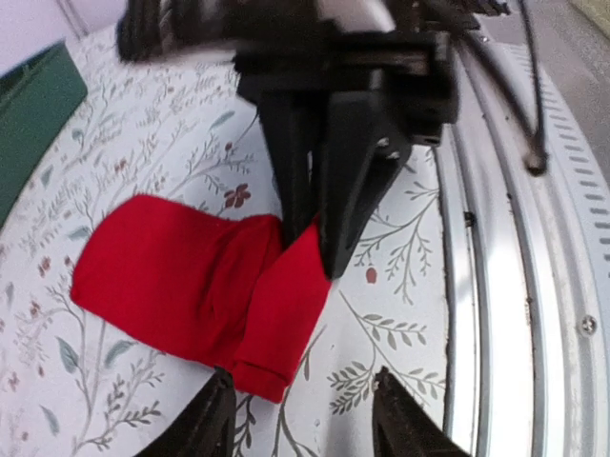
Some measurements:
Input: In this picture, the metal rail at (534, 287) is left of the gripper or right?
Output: right
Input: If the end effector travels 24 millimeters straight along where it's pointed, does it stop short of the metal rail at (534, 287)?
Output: yes
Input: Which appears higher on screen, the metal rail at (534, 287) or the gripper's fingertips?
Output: the metal rail at (534, 287)
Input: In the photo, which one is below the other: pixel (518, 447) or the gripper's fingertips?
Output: pixel (518, 447)
